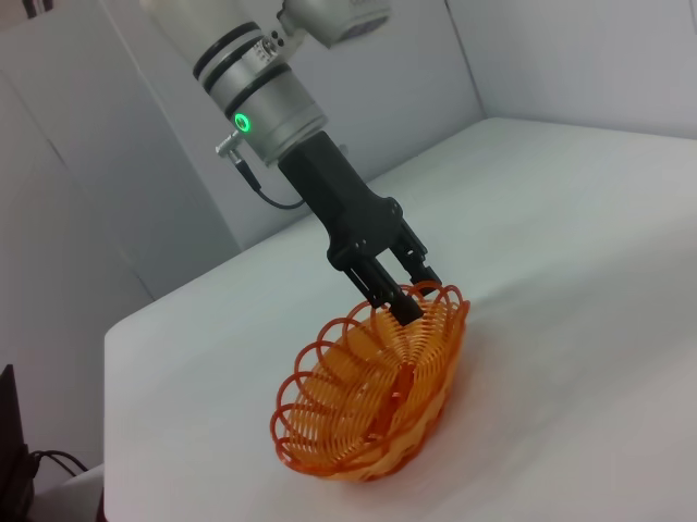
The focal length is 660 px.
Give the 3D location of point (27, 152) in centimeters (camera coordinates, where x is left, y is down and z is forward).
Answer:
(60.7, -20.4, 123.3)

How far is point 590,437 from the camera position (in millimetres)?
401

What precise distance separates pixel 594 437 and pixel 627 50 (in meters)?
0.456

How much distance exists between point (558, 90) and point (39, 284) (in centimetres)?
105.0

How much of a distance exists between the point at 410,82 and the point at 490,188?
285 millimetres

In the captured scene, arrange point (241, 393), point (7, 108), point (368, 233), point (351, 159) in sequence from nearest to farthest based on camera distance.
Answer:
point (368, 233)
point (241, 393)
point (351, 159)
point (7, 108)

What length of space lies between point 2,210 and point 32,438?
0.507 meters

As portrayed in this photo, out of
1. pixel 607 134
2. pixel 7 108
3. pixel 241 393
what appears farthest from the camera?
pixel 7 108

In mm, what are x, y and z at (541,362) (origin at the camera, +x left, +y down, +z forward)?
(-133, 72, 474)

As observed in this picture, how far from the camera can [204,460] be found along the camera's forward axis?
550mm

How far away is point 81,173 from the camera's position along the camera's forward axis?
1264 mm

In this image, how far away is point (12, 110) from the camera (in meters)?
1.206

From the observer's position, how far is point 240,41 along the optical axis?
1.428 feet

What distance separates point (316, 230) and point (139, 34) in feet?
1.101

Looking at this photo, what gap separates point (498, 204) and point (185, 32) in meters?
0.401

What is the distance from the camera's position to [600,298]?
1.664ft

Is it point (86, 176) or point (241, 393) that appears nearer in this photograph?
point (241, 393)

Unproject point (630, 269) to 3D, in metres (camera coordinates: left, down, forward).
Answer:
(-0.215, 0.005, 0.522)

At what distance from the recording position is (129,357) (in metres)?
0.806

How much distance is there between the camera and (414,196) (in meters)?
0.860

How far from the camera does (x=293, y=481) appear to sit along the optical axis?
481 mm

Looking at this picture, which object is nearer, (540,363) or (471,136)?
(540,363)
